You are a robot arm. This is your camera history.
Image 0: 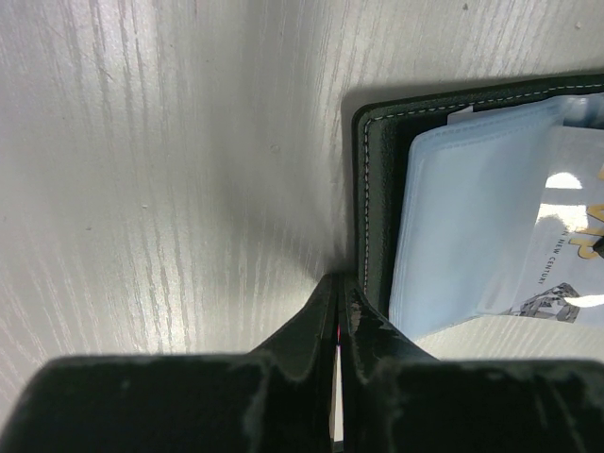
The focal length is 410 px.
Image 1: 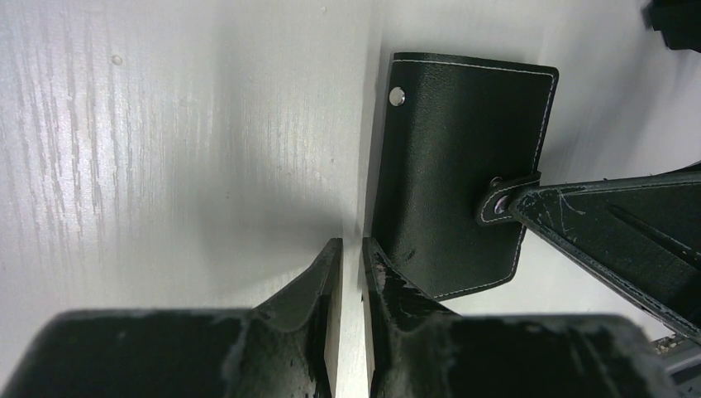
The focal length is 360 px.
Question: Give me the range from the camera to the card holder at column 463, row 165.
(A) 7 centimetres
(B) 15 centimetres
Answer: B

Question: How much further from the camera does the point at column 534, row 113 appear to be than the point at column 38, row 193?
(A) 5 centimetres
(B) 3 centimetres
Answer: A

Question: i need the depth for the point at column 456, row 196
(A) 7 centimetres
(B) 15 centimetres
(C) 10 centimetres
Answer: B

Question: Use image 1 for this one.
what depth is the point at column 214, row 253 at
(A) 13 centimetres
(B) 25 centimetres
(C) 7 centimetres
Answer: A

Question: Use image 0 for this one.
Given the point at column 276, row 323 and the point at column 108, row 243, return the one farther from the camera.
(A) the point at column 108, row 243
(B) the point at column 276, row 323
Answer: B

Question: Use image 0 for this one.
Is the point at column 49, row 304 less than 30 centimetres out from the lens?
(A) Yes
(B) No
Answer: A

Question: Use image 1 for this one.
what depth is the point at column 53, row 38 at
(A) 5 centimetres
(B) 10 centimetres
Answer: B

